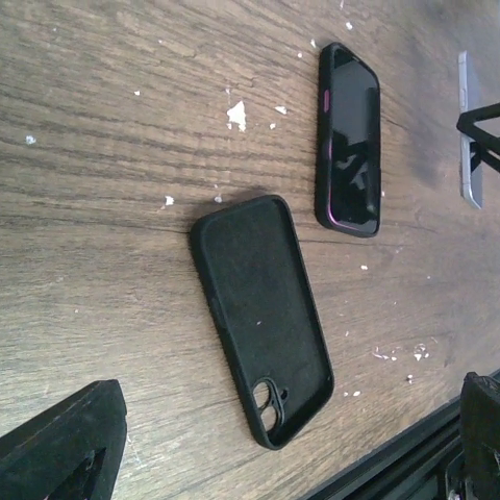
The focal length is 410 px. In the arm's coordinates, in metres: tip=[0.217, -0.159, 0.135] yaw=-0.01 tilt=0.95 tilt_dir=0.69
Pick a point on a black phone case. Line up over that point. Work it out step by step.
Black phone case: pixel (245, 245)
Going straight down, the gripper lands at: (85, 354)
Error right in the picture ≈ 0.089 m
Error up in the picture ≈ 0.057 m
Picture right, in the arm's axes = (cos(yaw), sin(yaw)) = (cos(-0.01), sin(-0.01)) = (1.000, -0.010)
Picture up, in the arm's axes = (-sin(yaw), cos(yaw)) = (0.010, 1.000)
Move = error right * picture right + error up * picture up = 0.089 * (1.000, -0.010) + 0.057 * (0.010, 1.000) = (0.090, 0.056) m
Goal = tip + move = (0.217, -0.159) + (0.090, 0.056) = (0.307, -0.103) m
Length of the move = sqrt(0.090^2 + 0.056^2) = 0.106 m
Already lined up (within 0.02 m)? 0.106 >= 0.02, so no
